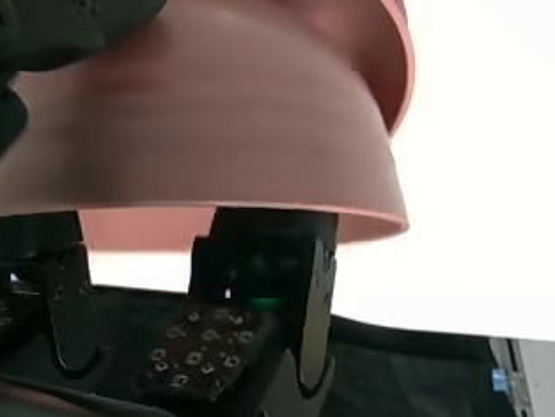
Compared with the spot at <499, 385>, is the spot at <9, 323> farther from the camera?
nope
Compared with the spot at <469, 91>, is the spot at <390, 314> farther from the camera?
yep
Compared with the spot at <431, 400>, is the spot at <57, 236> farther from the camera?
nope
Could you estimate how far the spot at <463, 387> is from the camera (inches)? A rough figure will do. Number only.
37
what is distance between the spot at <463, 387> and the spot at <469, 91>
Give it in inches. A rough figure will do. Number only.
28
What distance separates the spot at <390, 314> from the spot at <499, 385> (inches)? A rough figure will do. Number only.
19
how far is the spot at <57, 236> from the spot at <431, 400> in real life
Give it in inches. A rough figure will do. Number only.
34
